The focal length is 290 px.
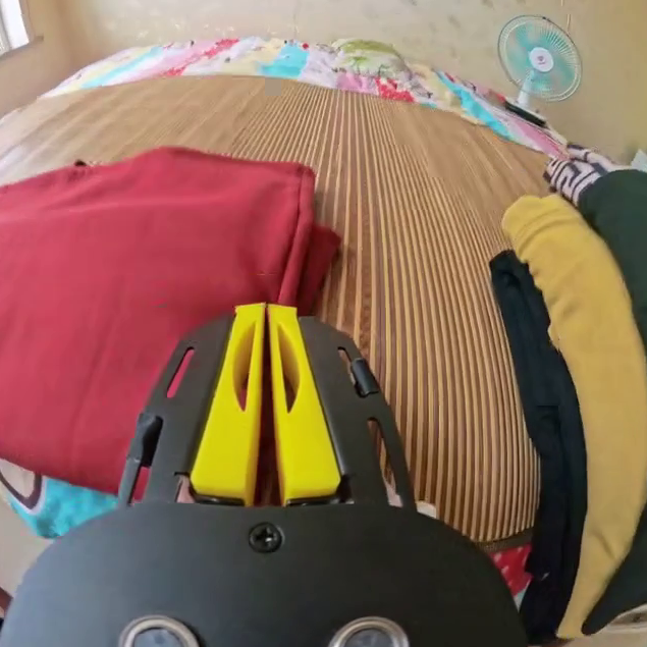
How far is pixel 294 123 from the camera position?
0.481 meters

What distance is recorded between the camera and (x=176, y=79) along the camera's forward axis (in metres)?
0.599

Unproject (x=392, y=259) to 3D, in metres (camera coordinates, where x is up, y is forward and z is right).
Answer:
(0.071, 0.318, 0.079)

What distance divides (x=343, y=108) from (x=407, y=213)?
41.2 cm

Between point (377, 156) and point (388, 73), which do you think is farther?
point (388, 73)

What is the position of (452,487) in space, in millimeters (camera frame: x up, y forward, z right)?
(-125, 196, 106)

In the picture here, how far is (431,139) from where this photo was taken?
0.546m

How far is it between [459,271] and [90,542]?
37.6 cm

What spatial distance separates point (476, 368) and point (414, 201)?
0.831 ft

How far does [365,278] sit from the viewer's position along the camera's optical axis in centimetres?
29.4

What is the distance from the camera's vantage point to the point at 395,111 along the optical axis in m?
0.617

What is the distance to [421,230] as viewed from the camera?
0.356 meters

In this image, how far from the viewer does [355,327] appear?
0.850 ft

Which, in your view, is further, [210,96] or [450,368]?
[210,96]

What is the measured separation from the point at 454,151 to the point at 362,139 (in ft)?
0.735

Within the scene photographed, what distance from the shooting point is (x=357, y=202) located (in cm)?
36.3

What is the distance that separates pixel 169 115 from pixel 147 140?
0.127 m

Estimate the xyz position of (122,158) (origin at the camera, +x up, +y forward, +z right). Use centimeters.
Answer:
(27.0, 33.7, -31.0)

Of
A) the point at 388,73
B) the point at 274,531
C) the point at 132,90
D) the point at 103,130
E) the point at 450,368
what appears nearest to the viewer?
the point at 274,531

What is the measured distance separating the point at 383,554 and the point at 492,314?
0.315m

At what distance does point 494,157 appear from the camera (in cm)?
58.1

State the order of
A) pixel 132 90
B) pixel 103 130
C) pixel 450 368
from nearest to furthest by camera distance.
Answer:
pixel 450 368
pixel 103 130
pixel 132 90
